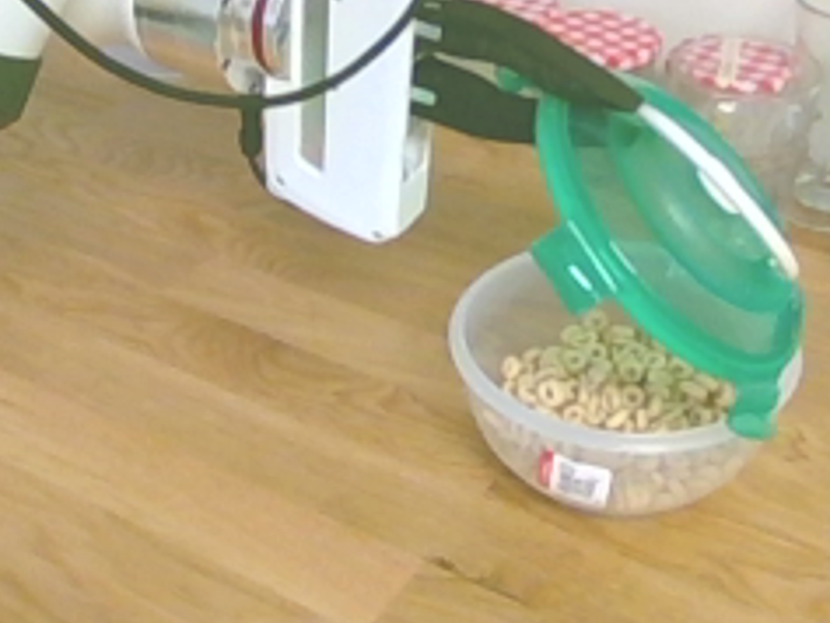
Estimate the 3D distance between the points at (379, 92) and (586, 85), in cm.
9.6
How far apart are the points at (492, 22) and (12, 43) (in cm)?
19.8
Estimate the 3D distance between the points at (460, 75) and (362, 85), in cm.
4.5
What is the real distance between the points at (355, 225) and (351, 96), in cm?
7.0
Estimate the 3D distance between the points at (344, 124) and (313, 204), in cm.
5.3
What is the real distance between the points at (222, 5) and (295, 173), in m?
0.096
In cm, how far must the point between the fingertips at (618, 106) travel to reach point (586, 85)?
2.0
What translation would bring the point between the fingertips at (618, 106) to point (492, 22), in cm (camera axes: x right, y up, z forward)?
-5.3, 3.6, 0.9
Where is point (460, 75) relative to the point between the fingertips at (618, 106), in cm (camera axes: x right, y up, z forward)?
-6.6, 1.5, 2.1
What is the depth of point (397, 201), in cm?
64.0
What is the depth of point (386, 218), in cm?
64.0
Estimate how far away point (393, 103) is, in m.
0.605
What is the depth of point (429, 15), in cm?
58.0
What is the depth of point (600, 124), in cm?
56.7
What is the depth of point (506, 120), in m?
0.589
